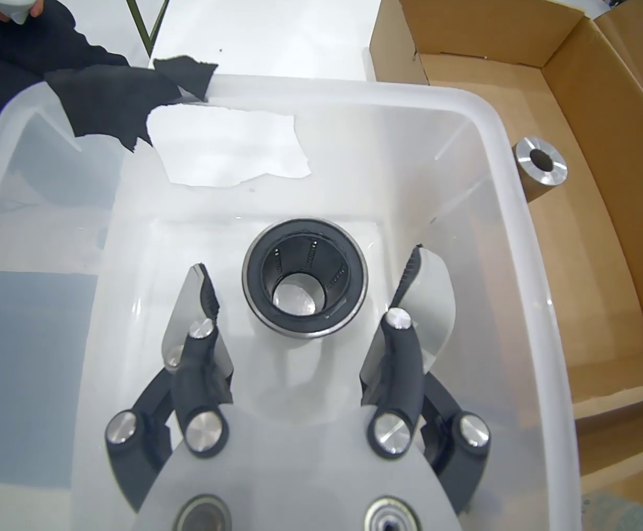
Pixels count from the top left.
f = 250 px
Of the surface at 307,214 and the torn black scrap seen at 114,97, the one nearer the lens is the torn black scrap seen at 114,97.
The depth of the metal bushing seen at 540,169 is 160 millimeters.
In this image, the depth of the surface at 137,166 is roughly 124 millimeters.
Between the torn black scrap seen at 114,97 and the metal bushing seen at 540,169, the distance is 238 millimeters.
